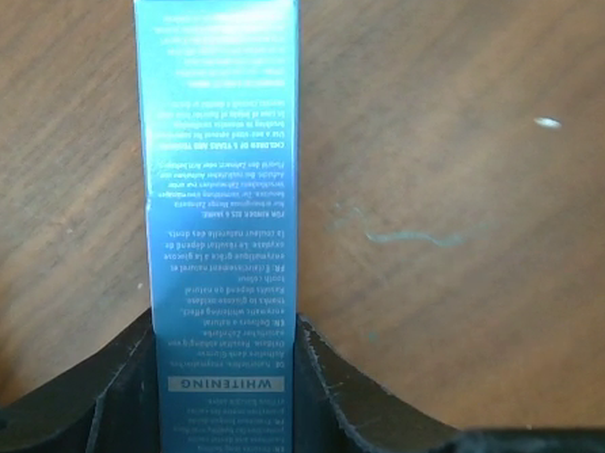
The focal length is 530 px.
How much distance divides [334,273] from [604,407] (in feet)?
0.365

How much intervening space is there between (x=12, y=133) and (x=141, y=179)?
0.046 metres

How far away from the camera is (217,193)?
11.2 centimetres

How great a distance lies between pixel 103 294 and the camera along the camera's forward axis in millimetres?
182

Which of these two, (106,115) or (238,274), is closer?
(238,274)

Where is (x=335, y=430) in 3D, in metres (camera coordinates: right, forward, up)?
(0.004, 0.071, -0.028)

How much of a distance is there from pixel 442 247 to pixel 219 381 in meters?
0.096

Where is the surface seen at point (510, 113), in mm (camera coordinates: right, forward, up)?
(67, 177, 37)

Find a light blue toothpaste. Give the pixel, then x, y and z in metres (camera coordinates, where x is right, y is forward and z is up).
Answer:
(216, 163), at (-0.018, 0.111, 0.013)

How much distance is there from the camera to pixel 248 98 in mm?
108

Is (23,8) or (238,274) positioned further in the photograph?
(23,8)

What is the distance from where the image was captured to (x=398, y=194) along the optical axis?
18.0cm

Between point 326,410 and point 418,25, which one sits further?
point 418,25

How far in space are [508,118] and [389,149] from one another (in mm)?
39

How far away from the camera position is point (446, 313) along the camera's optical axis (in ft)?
0.620

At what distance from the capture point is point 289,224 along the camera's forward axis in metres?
0.115

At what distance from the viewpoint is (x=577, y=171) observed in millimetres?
181

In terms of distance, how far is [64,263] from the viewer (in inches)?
7.03
